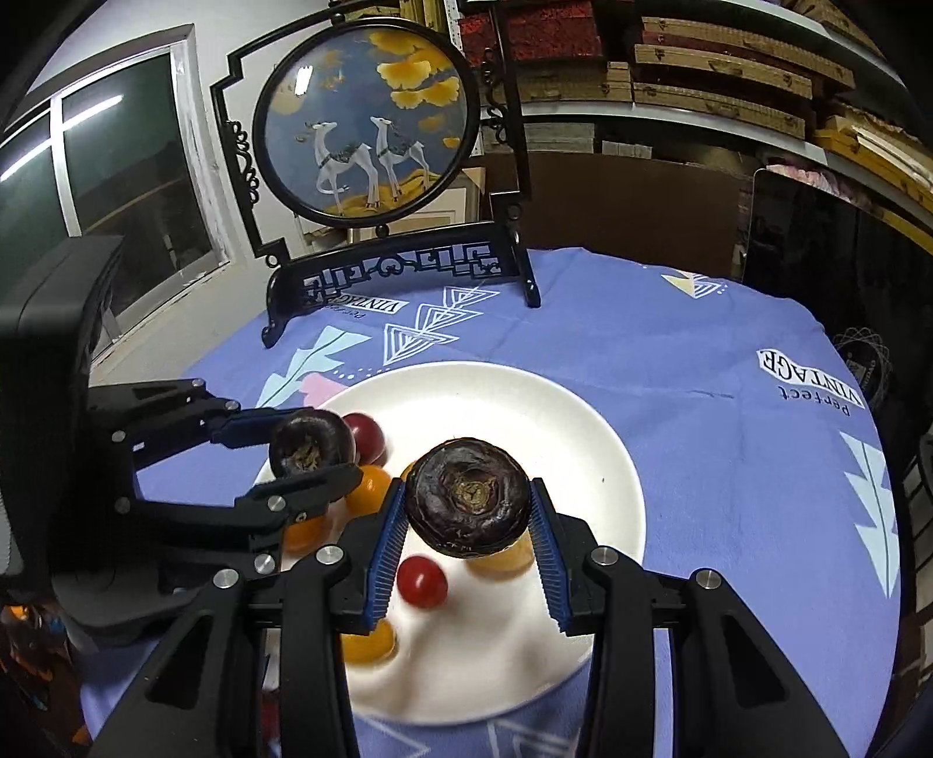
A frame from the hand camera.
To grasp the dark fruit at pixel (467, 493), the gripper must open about 3.9 centimetres.
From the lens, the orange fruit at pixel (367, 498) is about 20.2 centimetres away.
